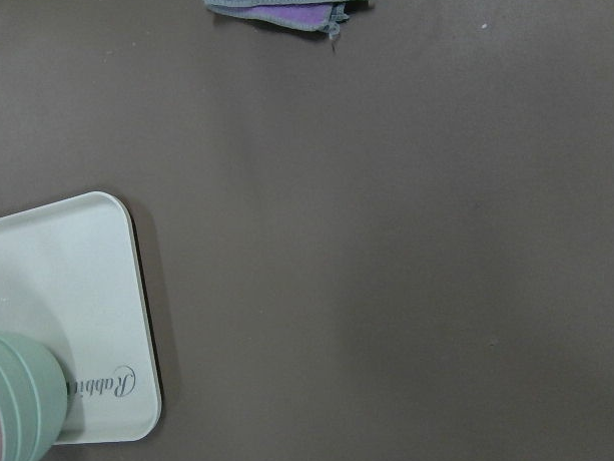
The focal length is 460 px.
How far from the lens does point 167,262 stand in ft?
1.316

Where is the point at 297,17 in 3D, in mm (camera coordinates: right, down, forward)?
(-7, -160, 348)

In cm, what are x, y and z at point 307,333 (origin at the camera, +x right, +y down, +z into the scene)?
(0.0, 8.0, 36.0)

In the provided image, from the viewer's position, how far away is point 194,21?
1.270ft

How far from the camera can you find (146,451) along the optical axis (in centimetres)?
41.1

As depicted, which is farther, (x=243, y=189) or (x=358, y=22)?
(x=243, y=189)

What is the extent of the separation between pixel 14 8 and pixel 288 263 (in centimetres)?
37.7

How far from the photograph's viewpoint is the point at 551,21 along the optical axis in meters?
0.300

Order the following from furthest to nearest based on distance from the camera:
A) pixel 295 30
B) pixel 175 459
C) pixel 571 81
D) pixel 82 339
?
pixel 82 339, pixel 175 459, pixel 295 30, pixel 571 81

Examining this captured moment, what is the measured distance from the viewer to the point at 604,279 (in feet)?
0.958

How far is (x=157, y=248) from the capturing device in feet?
1.326

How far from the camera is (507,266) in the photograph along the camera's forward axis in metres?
0.311

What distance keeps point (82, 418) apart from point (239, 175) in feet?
0.902

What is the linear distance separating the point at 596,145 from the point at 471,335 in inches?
5.78

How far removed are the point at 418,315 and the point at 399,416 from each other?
0.250ft

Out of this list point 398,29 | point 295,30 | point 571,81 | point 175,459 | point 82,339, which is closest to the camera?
point 571,81

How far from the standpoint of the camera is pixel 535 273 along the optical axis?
305 mm

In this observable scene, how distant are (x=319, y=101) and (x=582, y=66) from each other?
17.7 cm

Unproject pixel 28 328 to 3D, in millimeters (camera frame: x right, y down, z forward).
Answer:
(-273, 96, 453)

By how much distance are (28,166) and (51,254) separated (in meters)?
0.089

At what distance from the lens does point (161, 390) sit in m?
0.406

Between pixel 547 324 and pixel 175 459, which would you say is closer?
pixel 547 324

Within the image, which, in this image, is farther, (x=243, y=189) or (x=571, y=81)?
(x=243, y=189)
